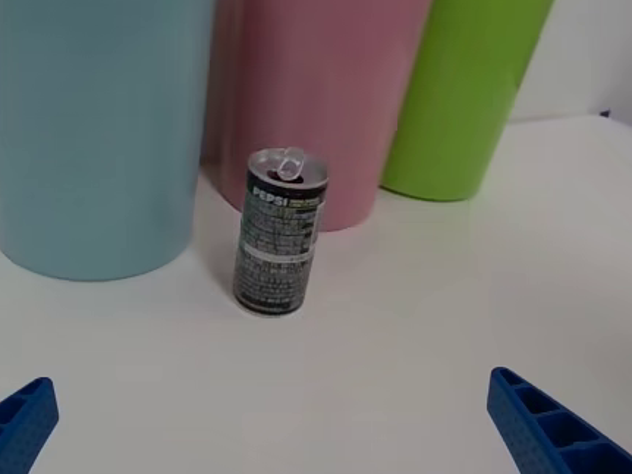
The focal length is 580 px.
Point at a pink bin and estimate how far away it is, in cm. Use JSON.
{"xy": [327, 46], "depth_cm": 41.3}
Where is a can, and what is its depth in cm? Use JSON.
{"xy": [283, 203], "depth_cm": 34.9}
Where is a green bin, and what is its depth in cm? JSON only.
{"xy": [481, 30], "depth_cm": 48.4}
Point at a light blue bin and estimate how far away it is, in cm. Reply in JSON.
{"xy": [88, 66], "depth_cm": 32.0}
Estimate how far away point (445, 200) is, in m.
0.577
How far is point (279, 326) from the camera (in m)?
0.382
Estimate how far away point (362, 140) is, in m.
0.462
